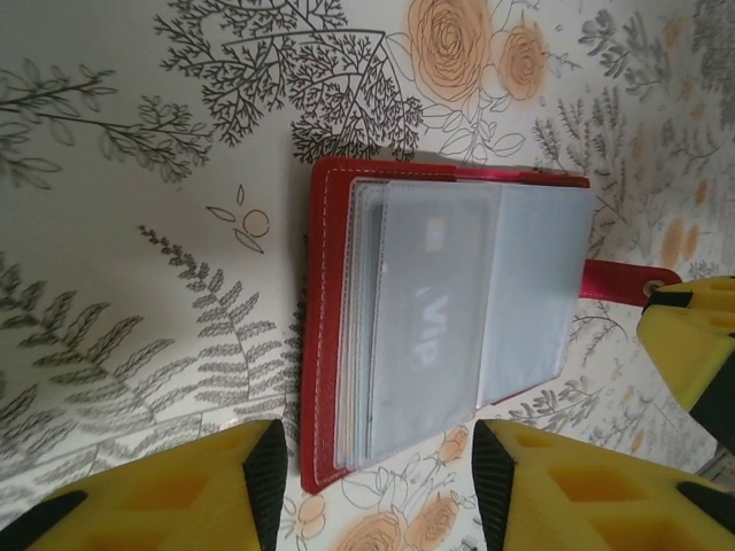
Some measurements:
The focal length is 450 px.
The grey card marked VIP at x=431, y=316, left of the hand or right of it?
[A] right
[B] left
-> [A] right
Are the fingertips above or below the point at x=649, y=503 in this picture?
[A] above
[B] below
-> [A] above
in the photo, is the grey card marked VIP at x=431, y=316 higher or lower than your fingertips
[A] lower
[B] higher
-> [B] higher
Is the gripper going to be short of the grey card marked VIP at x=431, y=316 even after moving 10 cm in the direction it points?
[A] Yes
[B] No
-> [B] No
